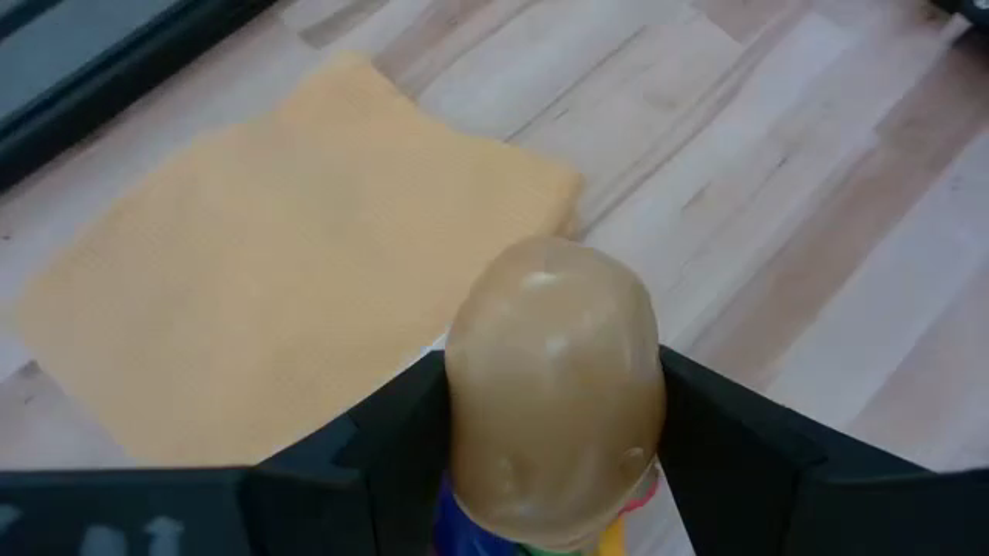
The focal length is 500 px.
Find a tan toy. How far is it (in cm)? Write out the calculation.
Pixel: (552, 385)
Endpoints: (450, 396), (665, 396)
Apparent size = 665 - 450 = 215 px
True size: about 4.0 cm
Depth = focal length * true size / apparent size = 500 * 4.0 / 215 = 9.3 cm
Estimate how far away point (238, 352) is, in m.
0.229
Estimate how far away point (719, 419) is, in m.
0.074
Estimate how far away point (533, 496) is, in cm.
8.9
